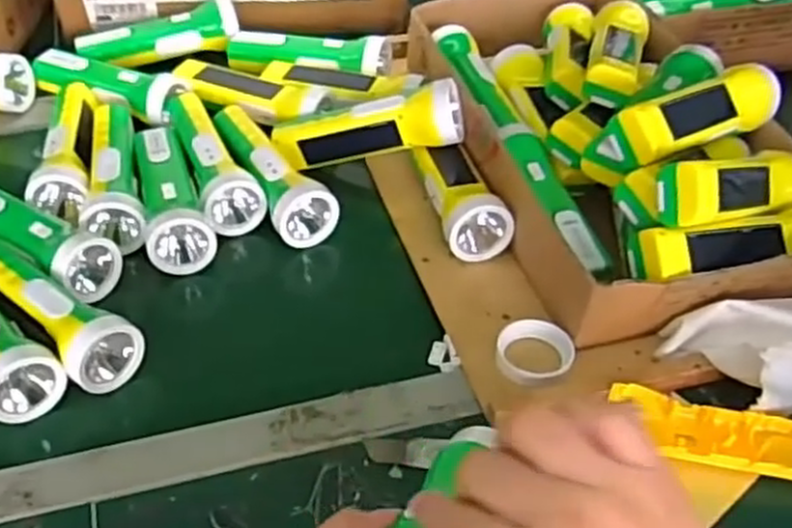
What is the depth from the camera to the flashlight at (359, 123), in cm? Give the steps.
Edge pixels: (272, 140), (462, 108)
Physical span across the view ≈ 16.8 cm
Apparent span = √((462 - 272)² + (140 - 108)²) = 193 px
Focal length ≈ 770 px
Depth = focal length × physical span / apparent span = 770 × 16.8 / 193 = 67.0 cm
